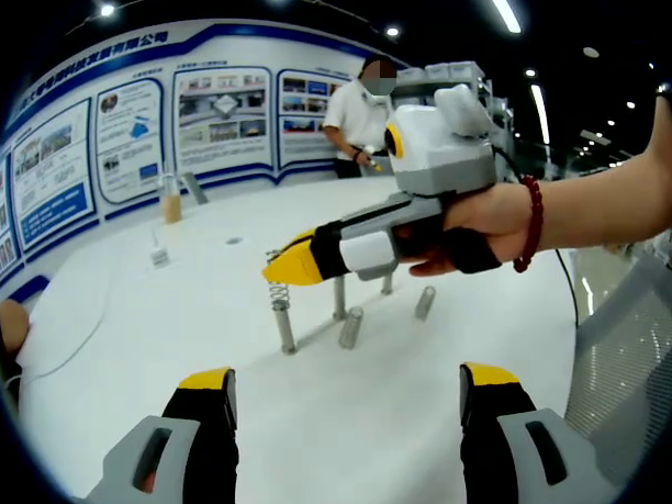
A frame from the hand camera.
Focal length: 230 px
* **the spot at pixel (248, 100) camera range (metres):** 1.746
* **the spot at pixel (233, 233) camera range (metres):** 0.524
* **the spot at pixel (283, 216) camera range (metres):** 0.631
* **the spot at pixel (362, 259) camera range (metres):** 0.134
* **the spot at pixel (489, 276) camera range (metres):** 0.322
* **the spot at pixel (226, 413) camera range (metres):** 0.063
